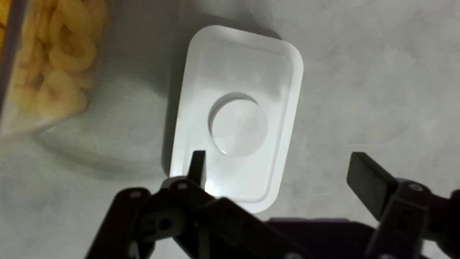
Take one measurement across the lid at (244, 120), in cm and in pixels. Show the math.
Real span: about 10.8 cm
Edge pixels: (177, 106), (291, 131)
Span in pixels = sqrt((291 - 177)^2 + (131 - 106)^2) = 117 px
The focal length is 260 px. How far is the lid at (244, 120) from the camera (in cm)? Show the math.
Distance = focal length * real span / span in pixels = 260 * 10.8 / 117 = 24.0 cm
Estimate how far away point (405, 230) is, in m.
0.083
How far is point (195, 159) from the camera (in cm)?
14.1
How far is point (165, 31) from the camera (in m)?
0.236
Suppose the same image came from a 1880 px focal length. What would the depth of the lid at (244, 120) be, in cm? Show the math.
Distance = focal length * real span / span in pixels = 1880 * 10.8 / 117 = 173.5 cm
